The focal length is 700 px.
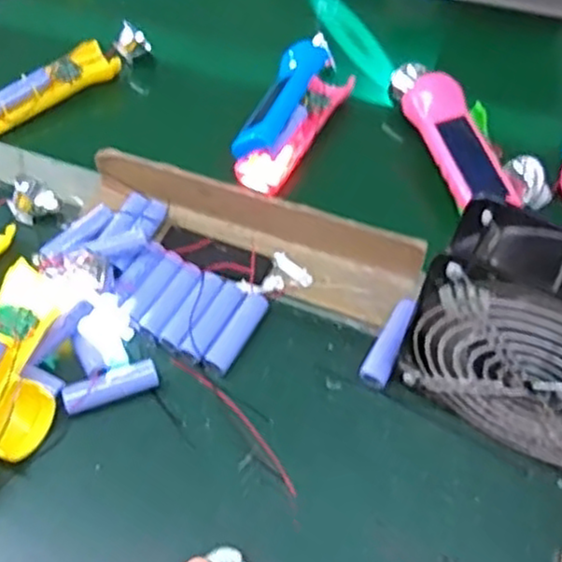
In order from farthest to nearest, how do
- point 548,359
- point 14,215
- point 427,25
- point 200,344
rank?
point 427,25
point 14,215
point 200,344
point 548,359

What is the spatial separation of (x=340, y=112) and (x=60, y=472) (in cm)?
43.7

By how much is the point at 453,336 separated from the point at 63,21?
36.61 inches

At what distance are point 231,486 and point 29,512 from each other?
13.0 cm

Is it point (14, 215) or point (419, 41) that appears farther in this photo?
point (419, 41)

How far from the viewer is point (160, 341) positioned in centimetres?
50.4

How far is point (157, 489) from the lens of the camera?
45.4 centimetres

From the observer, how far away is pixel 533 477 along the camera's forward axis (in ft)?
1.557

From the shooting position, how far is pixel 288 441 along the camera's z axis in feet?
1.578

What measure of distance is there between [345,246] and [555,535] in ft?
0.755

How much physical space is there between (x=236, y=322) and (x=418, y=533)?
179mm

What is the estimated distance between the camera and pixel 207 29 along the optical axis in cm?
109.1

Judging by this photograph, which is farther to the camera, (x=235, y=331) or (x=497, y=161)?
(x=497, y=161)

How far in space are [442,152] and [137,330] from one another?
0.294 meters

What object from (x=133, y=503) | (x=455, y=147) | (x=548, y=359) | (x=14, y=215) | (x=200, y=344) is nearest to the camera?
(x=548, y=359)

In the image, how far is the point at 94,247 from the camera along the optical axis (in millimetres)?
521

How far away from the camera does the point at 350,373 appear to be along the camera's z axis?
1.677 feet

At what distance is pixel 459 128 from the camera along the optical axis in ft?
2.028

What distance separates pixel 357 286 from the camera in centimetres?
55.0

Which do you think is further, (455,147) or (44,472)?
(455,147)

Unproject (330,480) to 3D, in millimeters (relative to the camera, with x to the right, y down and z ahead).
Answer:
(30, 126, 468)

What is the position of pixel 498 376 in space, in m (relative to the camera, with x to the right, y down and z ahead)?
(0.124, 0.054, 0.432)

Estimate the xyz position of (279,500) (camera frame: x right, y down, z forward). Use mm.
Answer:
(-3, 137, 457)
